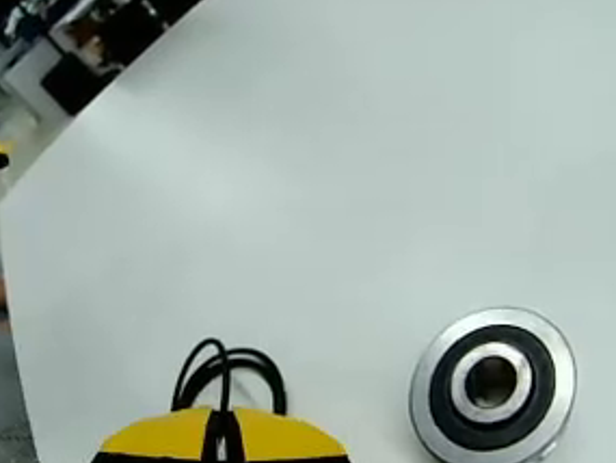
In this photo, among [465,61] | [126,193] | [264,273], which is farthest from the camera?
[126,193]

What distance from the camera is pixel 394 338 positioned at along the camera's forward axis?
0.141 m

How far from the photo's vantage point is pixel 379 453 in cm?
11.9

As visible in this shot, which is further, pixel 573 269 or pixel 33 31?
pixel 33 31

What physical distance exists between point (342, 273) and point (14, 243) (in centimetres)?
33.3

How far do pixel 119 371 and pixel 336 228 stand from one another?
0.374ft

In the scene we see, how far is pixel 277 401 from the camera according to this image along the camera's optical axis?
0.460 feet

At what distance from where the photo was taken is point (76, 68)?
119.03 inches

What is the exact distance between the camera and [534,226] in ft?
0.454

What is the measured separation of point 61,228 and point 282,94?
0.650ft

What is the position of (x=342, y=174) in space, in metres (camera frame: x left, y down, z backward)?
(-0.015, -0.025, -0.201)

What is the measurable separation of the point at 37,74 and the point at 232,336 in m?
3.592

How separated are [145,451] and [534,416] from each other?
0.084 metres

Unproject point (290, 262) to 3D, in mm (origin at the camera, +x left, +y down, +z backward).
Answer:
(7, 13, -183)

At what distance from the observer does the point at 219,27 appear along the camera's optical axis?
0.439 meters

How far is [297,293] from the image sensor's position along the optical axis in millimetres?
171

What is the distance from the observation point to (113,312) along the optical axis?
21.7cm

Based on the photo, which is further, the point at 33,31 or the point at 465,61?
the point at 33,31

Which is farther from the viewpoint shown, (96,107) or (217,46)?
(96,107)

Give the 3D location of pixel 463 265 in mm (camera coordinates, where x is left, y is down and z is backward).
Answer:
(-51, 12, -144)

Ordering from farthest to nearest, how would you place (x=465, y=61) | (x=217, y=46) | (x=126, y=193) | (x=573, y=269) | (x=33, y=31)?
1. (x=33, y=31)
2. (x=217, y=46)
3. (x=126, y=193)
4. (x=465, y=61)
5. (x=573, y=269)

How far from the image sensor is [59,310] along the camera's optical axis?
243mm

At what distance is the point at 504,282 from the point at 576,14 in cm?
15.2
